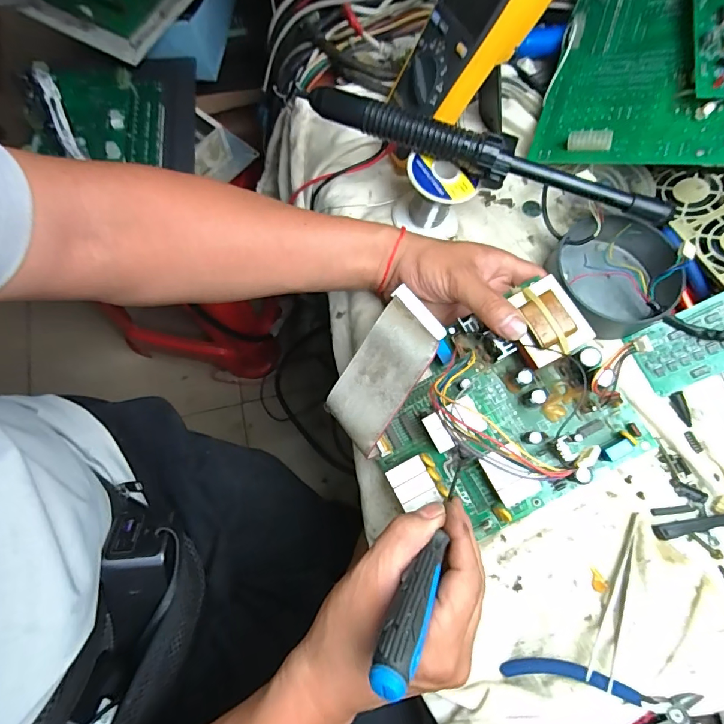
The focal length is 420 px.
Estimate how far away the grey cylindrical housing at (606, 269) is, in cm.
38.0
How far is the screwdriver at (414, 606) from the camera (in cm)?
25.8
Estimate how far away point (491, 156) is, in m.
0.33
